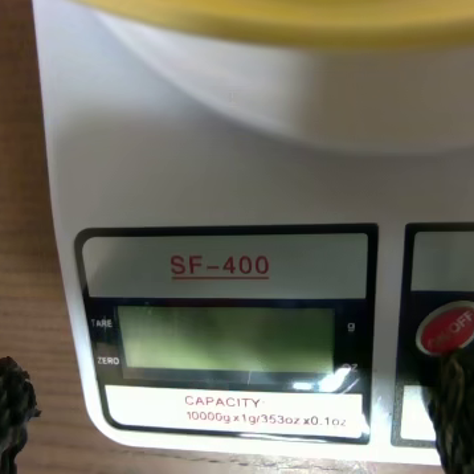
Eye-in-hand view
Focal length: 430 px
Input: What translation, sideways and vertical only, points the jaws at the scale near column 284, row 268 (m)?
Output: 0.012 metres to the right / 0.024 metres up
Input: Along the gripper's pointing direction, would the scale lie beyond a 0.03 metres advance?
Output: Nope
